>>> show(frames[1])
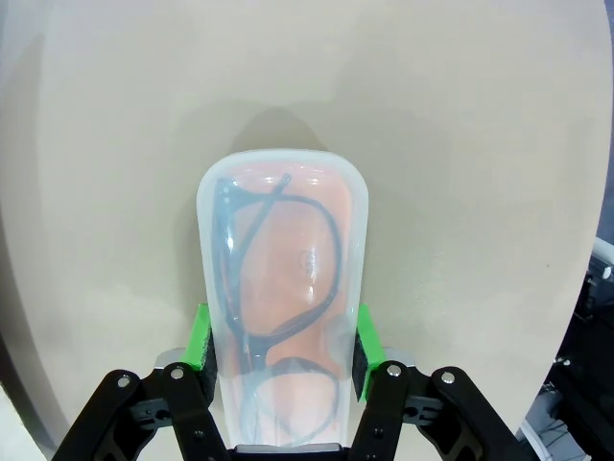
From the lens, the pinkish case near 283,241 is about 0.12 m away.
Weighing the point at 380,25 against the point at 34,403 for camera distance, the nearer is the point at 380,25.
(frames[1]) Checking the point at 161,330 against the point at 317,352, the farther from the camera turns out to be the point at 161,330.
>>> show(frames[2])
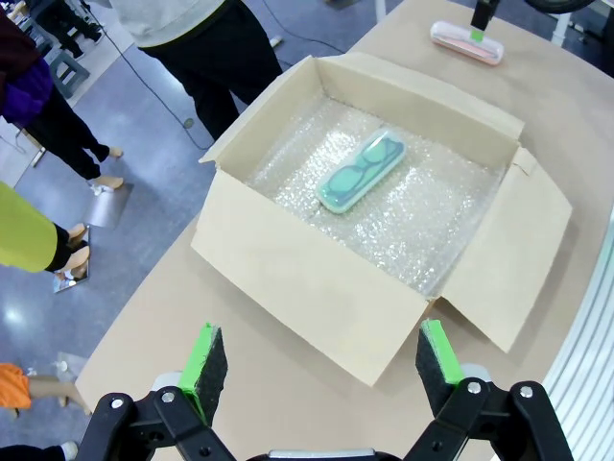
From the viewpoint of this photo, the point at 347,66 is 0.52 m away.
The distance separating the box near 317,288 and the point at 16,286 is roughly 2.47 m.
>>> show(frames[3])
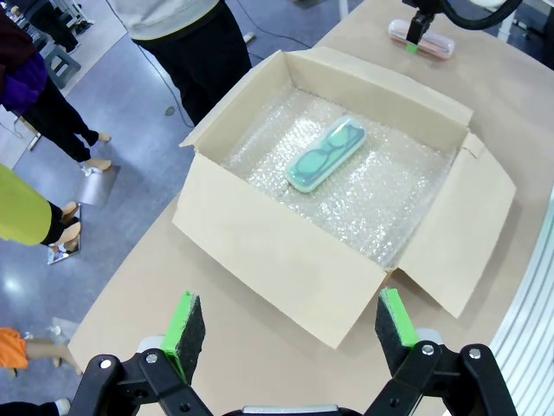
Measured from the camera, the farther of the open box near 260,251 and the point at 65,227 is the point at 65,227.
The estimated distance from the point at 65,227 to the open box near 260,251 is 1.66 m.
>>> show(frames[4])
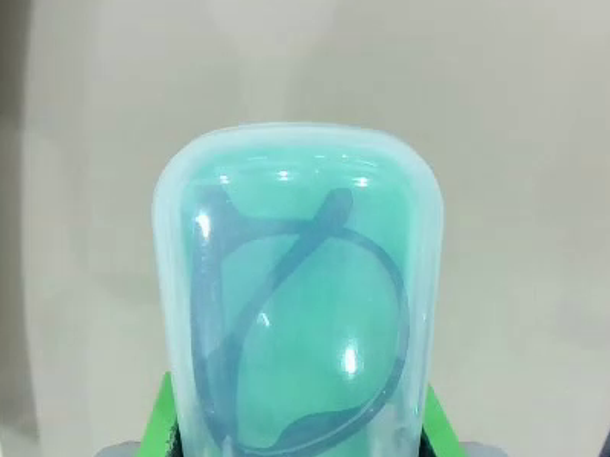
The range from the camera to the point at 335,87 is 0.24 m.
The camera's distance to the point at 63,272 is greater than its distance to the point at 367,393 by 0.14 m.
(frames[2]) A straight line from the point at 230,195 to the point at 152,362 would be 0.29 m long.
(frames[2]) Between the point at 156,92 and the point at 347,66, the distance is 2.10 m.
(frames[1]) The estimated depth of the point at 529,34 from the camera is 0.13 m.
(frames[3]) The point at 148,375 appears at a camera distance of 0.08 m.
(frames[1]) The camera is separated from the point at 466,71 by 0.13 m.
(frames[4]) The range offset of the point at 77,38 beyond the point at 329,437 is 0.11 m.
